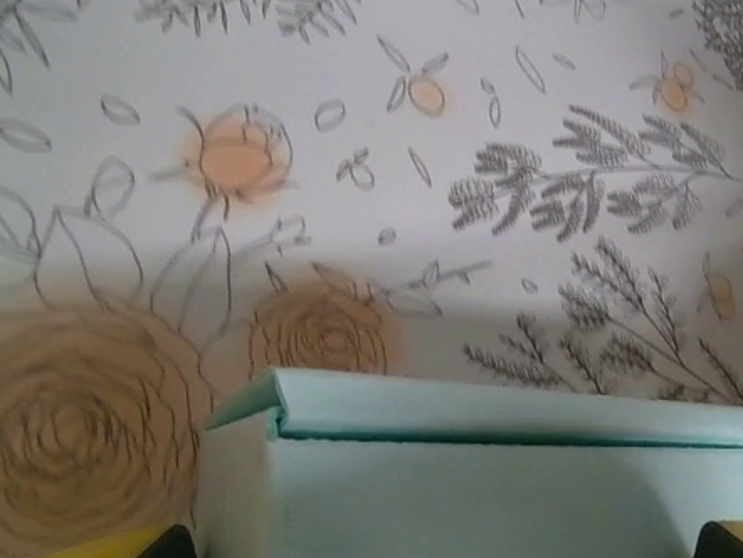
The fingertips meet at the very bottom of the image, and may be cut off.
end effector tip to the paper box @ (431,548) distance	1.7 cm
